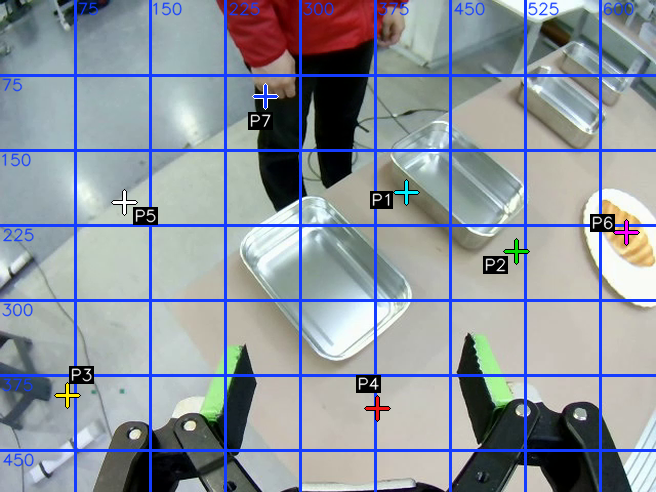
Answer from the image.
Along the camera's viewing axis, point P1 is 50.9 cm out.
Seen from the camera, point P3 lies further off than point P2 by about 68.5 cm.
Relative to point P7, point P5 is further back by 68.6 cm.
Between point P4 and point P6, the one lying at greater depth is point P6.
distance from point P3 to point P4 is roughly 141.9 cm
